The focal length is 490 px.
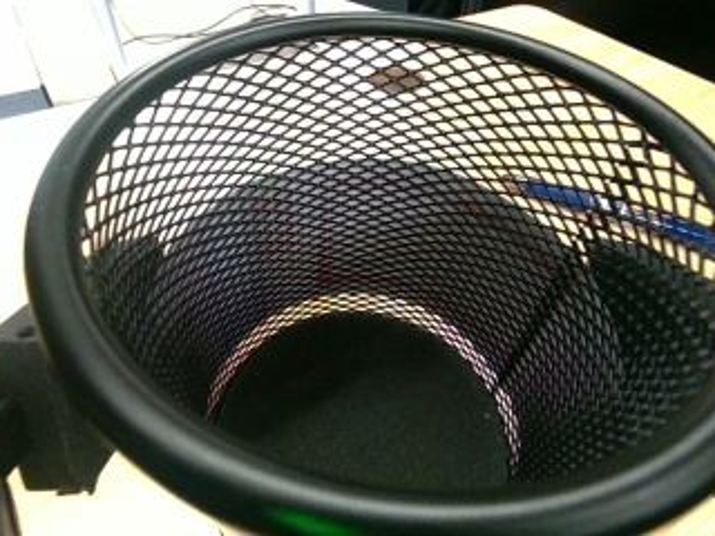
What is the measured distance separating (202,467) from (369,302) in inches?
4.58

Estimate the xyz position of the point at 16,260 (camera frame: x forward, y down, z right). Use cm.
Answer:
(25.3, -0.4, -18.3)

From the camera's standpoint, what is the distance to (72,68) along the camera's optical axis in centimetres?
167.6

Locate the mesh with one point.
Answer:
(628, 208)

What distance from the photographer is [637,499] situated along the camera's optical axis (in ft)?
0.156

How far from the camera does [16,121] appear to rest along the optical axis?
0.345 meters

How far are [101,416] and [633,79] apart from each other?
0.502 metres

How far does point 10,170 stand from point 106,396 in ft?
1.088

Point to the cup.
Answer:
[405,336]

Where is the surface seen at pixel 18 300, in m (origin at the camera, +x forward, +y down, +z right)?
(0.236, 0.016, -0.170)

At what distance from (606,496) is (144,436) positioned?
46 millimetres

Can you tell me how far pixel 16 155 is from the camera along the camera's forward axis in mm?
317

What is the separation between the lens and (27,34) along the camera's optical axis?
6.038 feet

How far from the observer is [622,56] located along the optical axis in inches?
18.13

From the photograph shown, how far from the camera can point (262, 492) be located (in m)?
0.045

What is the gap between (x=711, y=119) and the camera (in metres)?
0.389
